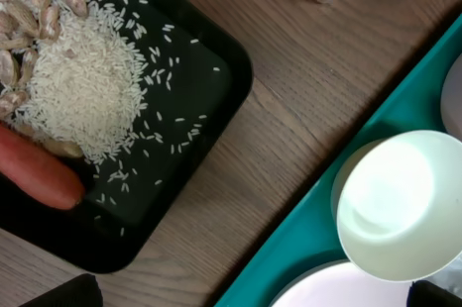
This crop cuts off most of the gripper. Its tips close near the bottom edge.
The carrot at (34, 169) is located 0.197 m from the end effector's fingertips.
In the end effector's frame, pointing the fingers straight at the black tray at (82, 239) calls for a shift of 0.133 m to the left and 0.079 m down.
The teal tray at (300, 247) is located 0.199 m from the end effector's fingertips.
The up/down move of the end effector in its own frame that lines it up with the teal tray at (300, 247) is 0.109 m down.
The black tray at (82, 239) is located 0.202 m from the end effector's fingertips.
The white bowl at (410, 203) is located 0.236 m from the end effector's fingertips.
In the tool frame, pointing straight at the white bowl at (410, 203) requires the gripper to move down.
